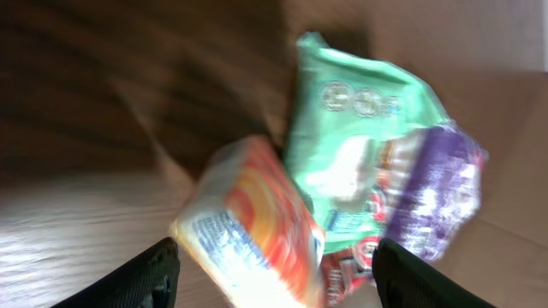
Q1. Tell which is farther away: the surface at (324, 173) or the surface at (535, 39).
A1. The surface at (535, 39).

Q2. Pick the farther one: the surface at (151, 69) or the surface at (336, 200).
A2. The surface at (336, 200).

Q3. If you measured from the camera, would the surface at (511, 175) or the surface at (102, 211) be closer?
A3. The surface at (102, 211).

